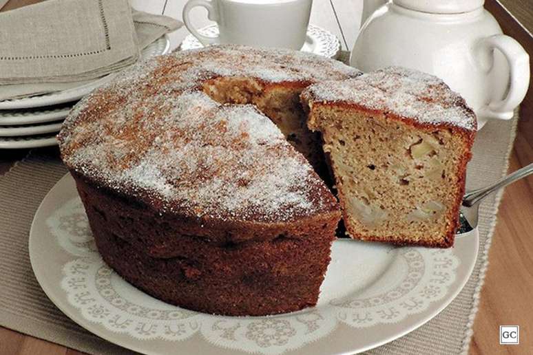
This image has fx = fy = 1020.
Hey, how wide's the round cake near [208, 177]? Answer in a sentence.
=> In reality, the round cake near [208, 177] is 8.1 inches wide.
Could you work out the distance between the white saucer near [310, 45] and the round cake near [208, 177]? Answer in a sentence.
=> The 3D distance between the white saucer near [310, 45] and the round cake near [208, 177] comes to 15.0 inches.
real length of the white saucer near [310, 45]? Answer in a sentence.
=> Lengthwise, the white saucer near [310, 45] comes in at around 6.0 inches.
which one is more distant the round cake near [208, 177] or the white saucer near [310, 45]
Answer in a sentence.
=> Out of the round cake near [208, 177] and the white saucer near [310, 45], the one further from the camera is the white saucer.
